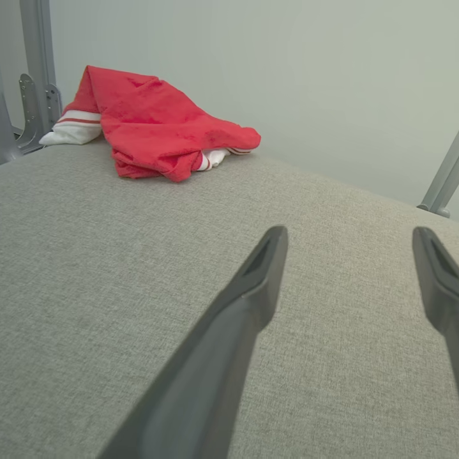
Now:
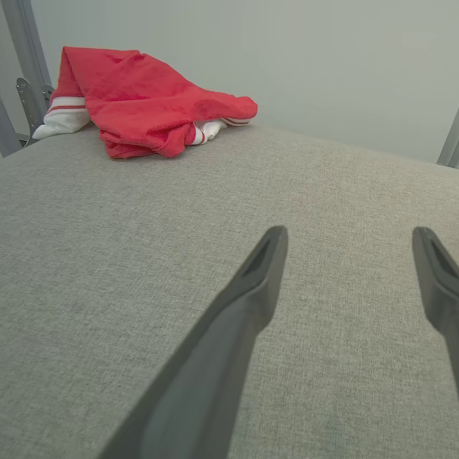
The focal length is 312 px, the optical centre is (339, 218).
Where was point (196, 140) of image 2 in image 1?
[201, 167]
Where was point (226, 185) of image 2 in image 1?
[227, 214]
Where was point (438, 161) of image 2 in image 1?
[421, 205]
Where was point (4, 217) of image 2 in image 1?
[14, 225]
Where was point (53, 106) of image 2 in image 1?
[65, 117]
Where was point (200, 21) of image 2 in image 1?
[213, 47]
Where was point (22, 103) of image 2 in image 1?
[22, 97]
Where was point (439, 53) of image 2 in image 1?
[432, 106]
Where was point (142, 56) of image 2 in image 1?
[161, 83]
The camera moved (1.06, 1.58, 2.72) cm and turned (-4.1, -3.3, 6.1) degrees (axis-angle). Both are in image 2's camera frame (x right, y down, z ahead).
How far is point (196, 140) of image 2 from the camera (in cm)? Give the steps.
Same point in image 1: (201, 167)
Lens distortion: small
Without the rotation = (201, 167) rotated by (4.1, 3.3, -6.1) degrees = (215, 159)
Shift in x = 215 - 196 = 19 px
Pixels from centre = 215 - 339 = -124 px
Depth = (focal length × move right - pixels from centre × move ahead) / shift = (312 × 1.06 - (-124) × 2.72) / 19 = (330.72 - (-337.28)) / 19 = 668 / 19 = 35.2 cm
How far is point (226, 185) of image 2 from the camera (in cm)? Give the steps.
Same point in image 1: (227, 214)
Lens distortion: small
Without the rotation = (227, 214) rotated by (4.1, 3.3, -6.1) degrees = (246, 203)
Shift in x = 246 - 226 = 20 px
Pixels from centre = 246 - 339 = -93 px
Depth = (focal length × move right - pixels from centre × move ahead) / shift = (312 × 1.06 - (-93) × 2.72) / 20 = (330.72 - (-252.96)) / 20 = 583.68 / 20 = 29.2 cm
